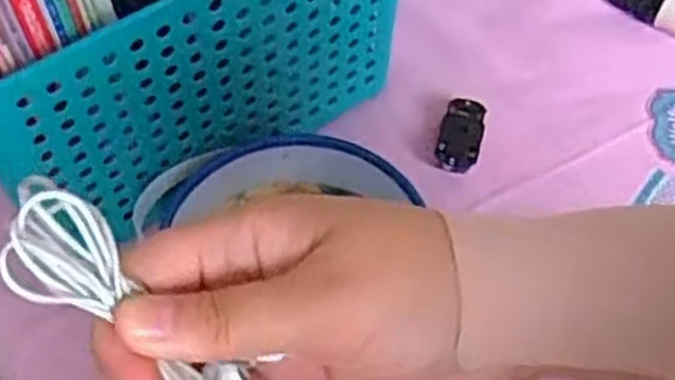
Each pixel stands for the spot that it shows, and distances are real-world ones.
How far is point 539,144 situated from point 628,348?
0.447 m

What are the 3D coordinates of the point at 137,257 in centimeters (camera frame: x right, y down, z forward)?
(-5.8, 1.9, 26.2)

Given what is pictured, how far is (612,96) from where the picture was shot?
2.450 ft

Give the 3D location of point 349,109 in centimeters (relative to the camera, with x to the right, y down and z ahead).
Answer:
(0.9, -6.4, 72.6)

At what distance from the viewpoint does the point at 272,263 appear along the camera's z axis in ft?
0.858

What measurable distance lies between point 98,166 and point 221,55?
0.108 m

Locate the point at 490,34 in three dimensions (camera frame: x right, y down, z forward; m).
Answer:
(0.129, -0.132, 0.778)

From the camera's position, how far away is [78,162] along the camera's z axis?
576 mm

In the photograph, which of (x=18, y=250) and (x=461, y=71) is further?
(x=461, y=71)

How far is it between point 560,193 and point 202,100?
276 millimetres

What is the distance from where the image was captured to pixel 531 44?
776mm

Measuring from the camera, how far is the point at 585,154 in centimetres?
71.2

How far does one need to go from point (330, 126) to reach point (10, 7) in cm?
29.7

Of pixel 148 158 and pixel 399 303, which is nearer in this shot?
pixel 399 303

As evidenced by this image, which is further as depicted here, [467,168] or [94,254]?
[467,168]

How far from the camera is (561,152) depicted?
712mm

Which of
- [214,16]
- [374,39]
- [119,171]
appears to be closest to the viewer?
[214,16]

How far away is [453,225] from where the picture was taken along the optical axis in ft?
0.875

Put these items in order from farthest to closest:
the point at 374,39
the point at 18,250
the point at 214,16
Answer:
the point at 374,39, the point at 214,16, the point at 18,250

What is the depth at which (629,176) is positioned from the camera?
699 millimetres

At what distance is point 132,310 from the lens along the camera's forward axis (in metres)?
0.252

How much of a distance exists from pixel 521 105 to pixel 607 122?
0.218 feet
